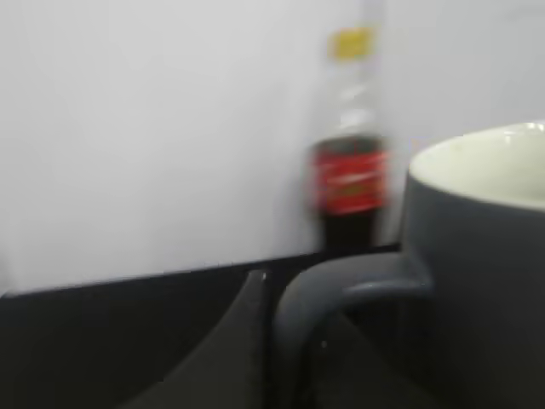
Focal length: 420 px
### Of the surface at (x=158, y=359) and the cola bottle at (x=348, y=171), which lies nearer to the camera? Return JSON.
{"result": "cola bottle at (x=348, y=171)"}

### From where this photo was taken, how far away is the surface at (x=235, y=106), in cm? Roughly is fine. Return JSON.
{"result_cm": 39}

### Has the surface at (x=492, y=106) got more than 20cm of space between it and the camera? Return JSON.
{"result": true}

